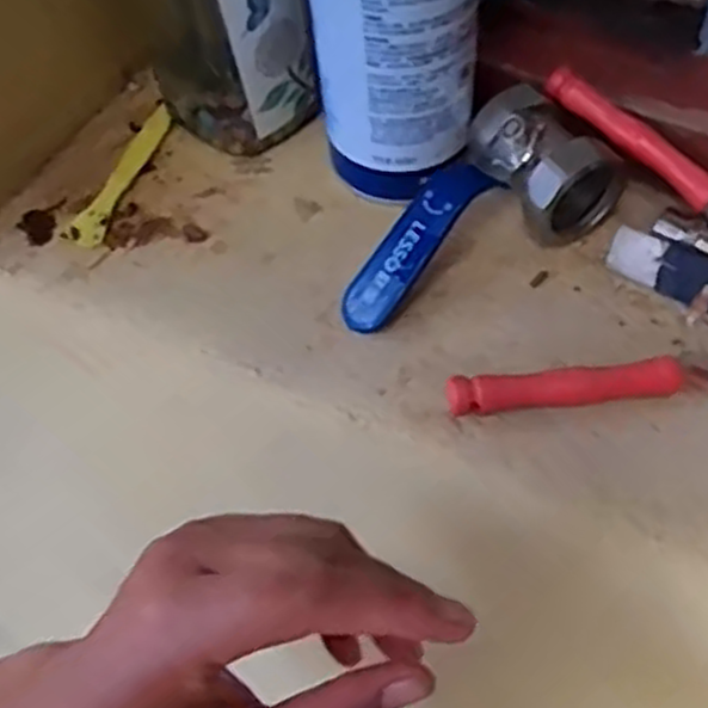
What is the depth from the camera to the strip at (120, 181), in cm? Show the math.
Edges: (171, 116), (76, 244)
Actual size parallel to the image plane ≈ 7.2 cm
Size in pixels = sqrt((171 - 76)^2 + (244 - 116)^2) = 159 px
Focal length ≈ 930 px
Depth = focal length * actual size / size in pixels = 930 * 7.2 / 159 = 42.1 cm
